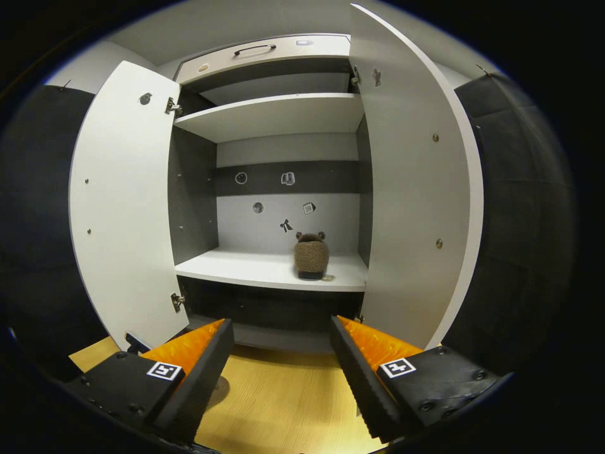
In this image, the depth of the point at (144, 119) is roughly 27.7 centimetres.
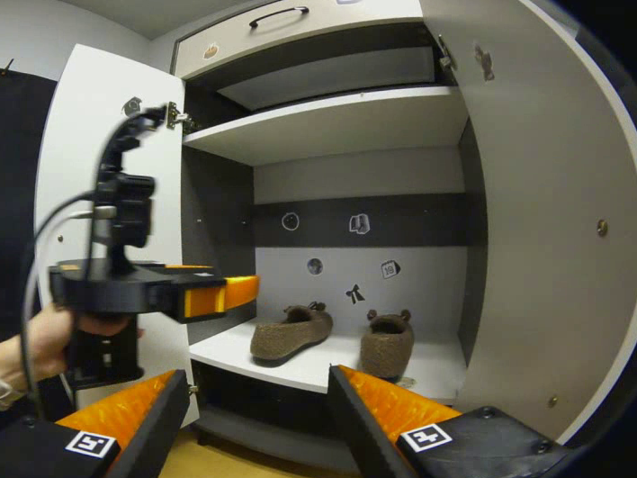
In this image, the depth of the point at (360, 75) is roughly 53.1 centimetres.
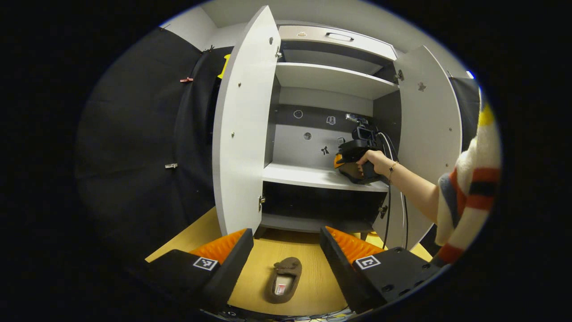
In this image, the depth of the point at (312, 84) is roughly 56.0 centimetres.
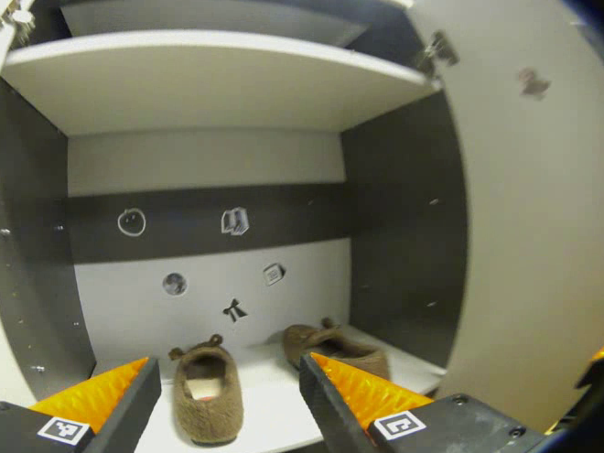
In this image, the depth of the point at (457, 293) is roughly 34.4 centimetres.
